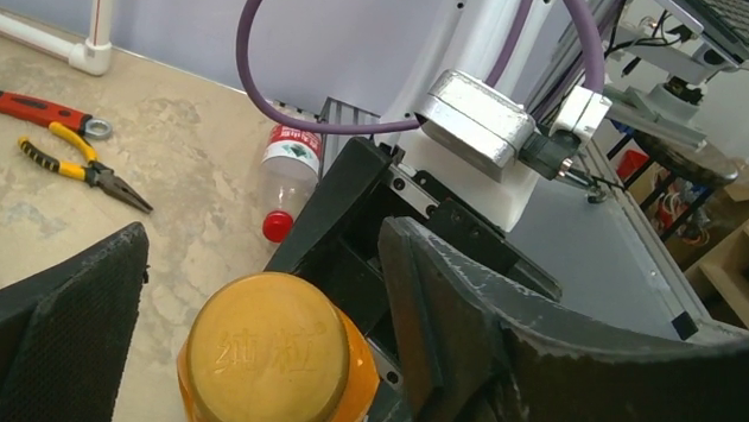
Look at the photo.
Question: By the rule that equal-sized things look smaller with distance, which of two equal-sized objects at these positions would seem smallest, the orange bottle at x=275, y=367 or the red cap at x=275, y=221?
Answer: the red cap

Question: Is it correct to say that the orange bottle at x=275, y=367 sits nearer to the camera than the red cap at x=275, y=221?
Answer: yes

